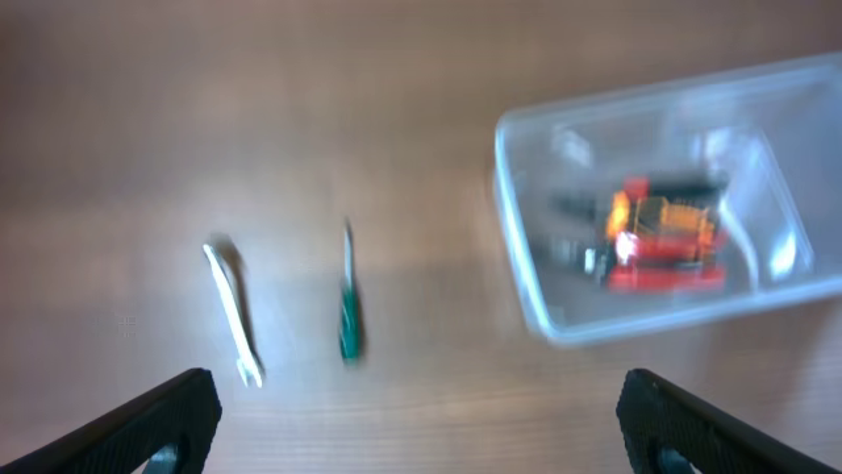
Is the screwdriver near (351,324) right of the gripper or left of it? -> left
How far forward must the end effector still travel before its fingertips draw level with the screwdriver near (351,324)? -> 10.0 inches
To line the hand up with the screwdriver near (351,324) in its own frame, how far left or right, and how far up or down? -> 2.6 inches to the left, 7.0 inches down
